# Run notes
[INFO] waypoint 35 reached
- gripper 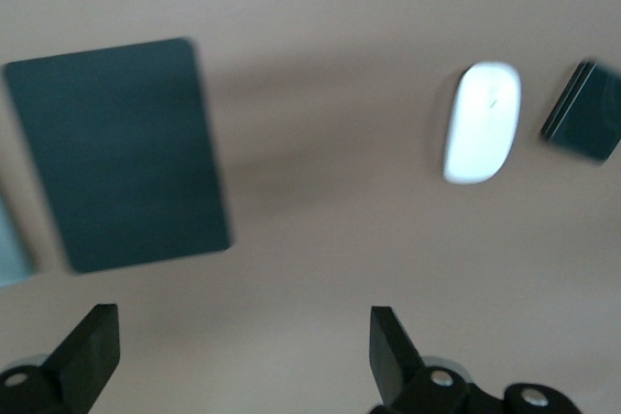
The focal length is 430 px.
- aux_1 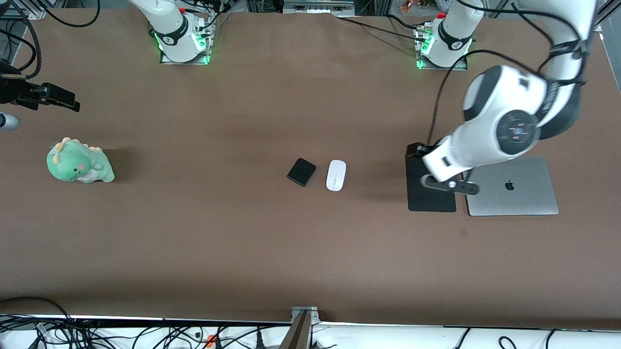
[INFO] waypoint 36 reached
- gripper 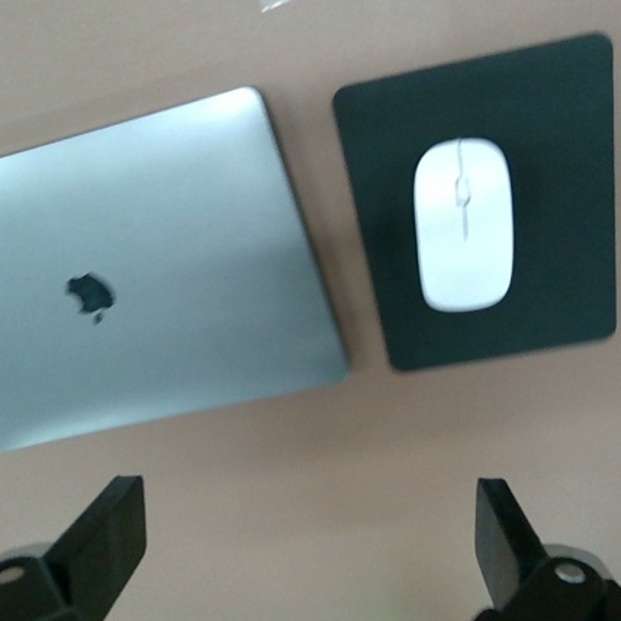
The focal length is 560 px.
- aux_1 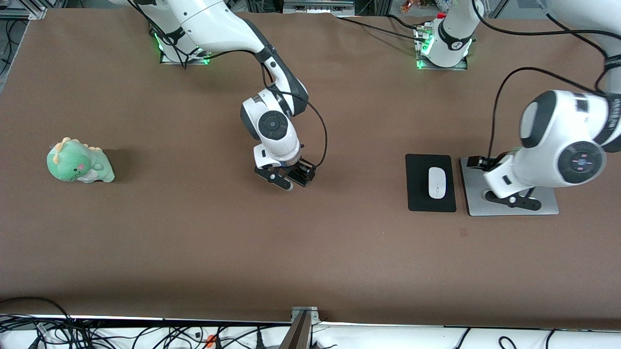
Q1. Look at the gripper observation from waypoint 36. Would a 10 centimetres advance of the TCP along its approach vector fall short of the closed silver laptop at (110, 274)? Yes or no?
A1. yes

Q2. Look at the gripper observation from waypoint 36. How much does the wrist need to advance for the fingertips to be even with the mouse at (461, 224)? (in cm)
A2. 19.3

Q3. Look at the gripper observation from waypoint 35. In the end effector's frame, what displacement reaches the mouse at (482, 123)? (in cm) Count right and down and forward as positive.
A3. [20.5, -7.0, 23.6]

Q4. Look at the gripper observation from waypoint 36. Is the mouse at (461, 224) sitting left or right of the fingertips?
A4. right

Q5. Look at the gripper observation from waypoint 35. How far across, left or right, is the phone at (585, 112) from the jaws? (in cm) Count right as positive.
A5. 31.4

